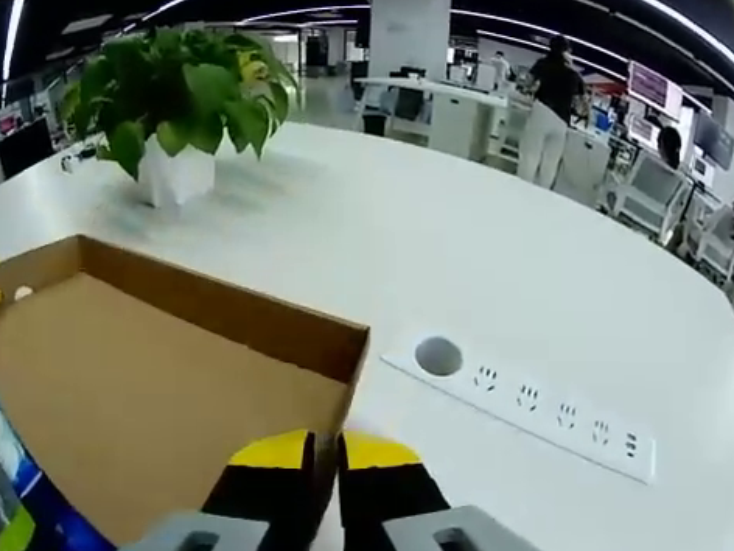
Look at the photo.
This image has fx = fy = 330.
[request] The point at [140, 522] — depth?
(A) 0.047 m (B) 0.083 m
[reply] B
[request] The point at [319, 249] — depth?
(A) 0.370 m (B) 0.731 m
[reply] A
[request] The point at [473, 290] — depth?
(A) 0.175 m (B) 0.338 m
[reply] B
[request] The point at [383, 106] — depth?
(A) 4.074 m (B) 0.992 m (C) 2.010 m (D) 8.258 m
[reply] A
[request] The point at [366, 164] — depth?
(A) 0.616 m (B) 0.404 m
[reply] A
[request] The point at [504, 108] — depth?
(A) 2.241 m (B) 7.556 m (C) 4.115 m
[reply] A
